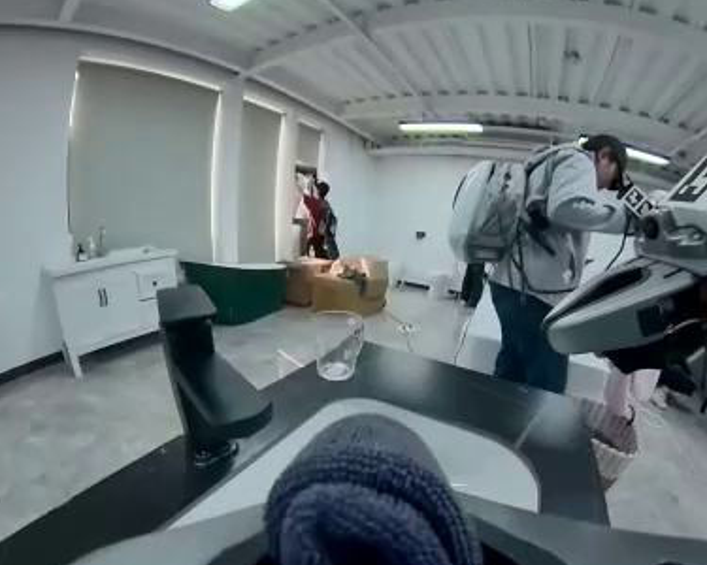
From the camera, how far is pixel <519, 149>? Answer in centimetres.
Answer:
388.5 centimetres
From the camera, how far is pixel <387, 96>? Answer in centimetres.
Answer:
372.0 centimetres
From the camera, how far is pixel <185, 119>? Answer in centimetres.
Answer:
270.9 centimetres
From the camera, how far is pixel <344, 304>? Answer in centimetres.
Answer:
323.1 centimetres
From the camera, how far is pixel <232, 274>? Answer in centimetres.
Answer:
266.3 centimetres
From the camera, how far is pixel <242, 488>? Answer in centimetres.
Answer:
22.6 centimetres
